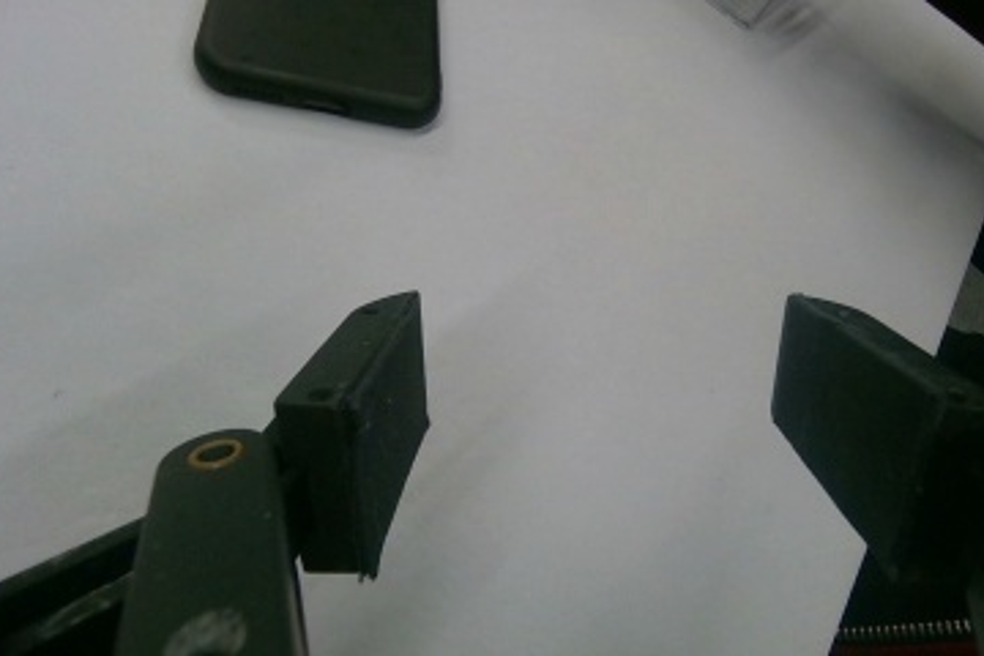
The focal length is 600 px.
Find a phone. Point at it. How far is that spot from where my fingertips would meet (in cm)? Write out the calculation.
Where the fingertips would meet: at (594, 338), depth: about 11.2 cm
Phone: at (326, 56), depth: about 19.8 cm
Forward = object depth - fingertip depth = 19.8 - 11.2 = 8.6 cm
Right of the fingertips: about -8.2 cm
Down from the fingertips: about -9.3 cm
Total distance = sqrt(forward^2 + right^2 + down^2) = sqrt(8.6^2 + (-8.2)^2 + (-9.3)^2) = 15.1 cm
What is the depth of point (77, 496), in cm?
12.5
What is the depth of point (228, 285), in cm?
15.8
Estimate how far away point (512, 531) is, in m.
0.154
